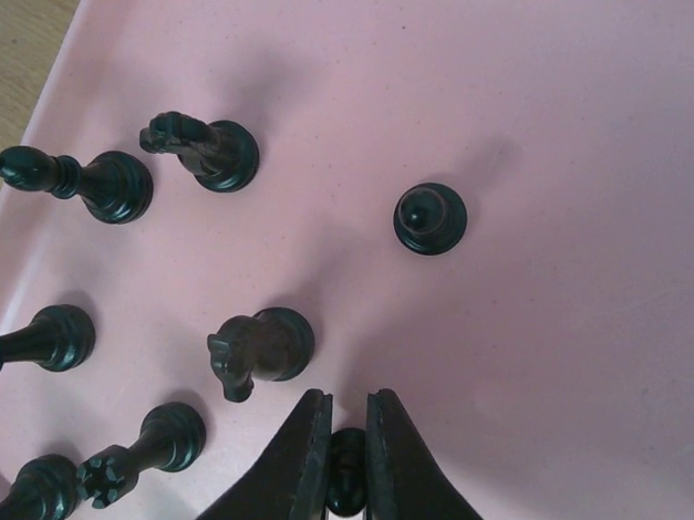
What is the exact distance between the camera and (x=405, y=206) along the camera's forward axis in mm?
77

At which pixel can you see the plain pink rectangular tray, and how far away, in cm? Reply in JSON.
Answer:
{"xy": [547, 128], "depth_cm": 9.1}

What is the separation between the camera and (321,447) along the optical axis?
0.07 m

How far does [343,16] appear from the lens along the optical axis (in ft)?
0.34

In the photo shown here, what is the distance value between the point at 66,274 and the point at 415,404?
0.344ft

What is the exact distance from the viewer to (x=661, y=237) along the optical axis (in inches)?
3.38

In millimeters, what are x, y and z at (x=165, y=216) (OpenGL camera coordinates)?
(-49, 12, -116)

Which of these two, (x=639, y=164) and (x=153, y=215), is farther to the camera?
(x=153, y=215)

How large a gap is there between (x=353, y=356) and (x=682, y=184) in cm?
7.7

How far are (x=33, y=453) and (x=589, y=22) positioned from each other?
0.608 feet

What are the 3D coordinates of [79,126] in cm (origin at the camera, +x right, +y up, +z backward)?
(-7.5, 3.7, -12.0)

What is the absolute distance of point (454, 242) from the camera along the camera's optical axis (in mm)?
93

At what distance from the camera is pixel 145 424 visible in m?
0.11

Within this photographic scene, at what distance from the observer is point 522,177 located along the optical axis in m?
0.09

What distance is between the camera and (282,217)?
107 mm

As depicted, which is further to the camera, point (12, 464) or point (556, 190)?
point (12, 464)

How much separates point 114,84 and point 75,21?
1.6 cm

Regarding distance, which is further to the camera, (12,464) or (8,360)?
(12,464)
